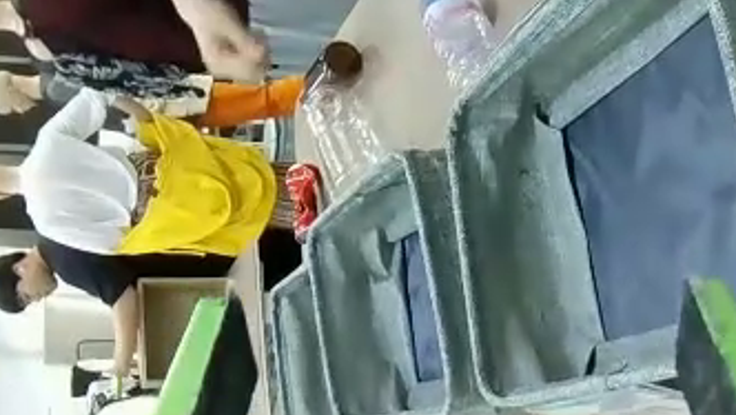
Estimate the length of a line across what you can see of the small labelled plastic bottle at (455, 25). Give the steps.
Real size ≈ 5.0 cm
Edges: (431, 37), (483, 12)
Size in pixels = √((483 − 431)² + (37 − 12)²) = 58 px
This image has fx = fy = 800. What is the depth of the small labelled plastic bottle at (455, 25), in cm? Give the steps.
Distance = focal length × real size ÷ size in pixels = 800 × 5.0 ÷ 58 = 69.0 cm
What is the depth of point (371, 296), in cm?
85.4
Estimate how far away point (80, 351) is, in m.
5.25
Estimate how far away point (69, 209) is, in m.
2.39
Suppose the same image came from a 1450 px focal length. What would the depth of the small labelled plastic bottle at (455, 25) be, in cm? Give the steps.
Distance = focal length × real size ÷ size in pixels = 1450 × 5.0 ÷ 58 = 125.0 cm
